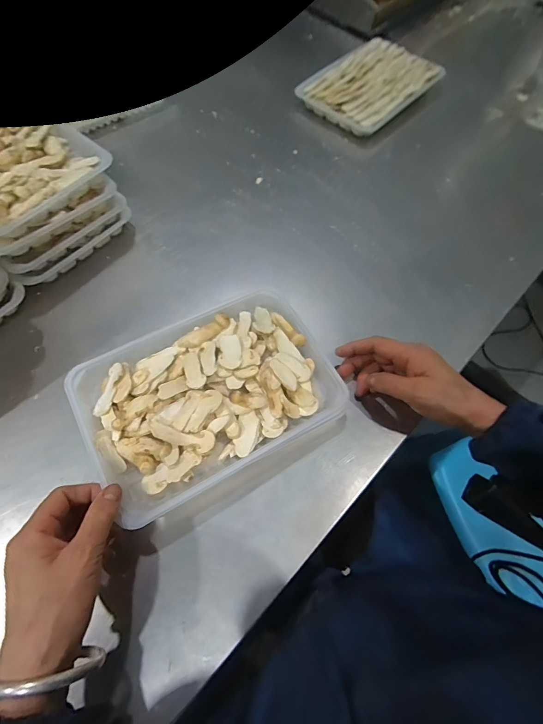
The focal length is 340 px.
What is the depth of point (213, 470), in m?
0.32
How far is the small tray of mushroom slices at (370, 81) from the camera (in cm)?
57.8
